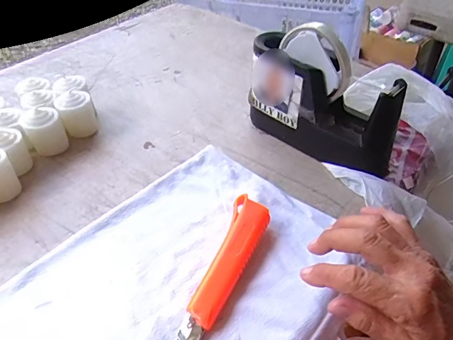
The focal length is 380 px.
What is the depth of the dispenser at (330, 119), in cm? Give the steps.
Edge pixels: (253, 49), (402, 108)
Physical size ~ 17.9 cm
Apparent size = sqrt((402 - 253)**2 + (108 - 49)**2) = 160 px
Depth = focal length * physical size / apparent size = 380 * 17.9 / 160 = 42.5 cm
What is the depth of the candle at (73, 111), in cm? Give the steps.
Edge pixels: (67, 91), (89, 136)
Physical size ~ 6.0 cm
Apparent size = sqrt((89 - 67)**2 + (136 - 91)**2) = 50 px
Depth = focal length * physical size / apparent size = 380 * 6.0 / 50 = 45.6 cm
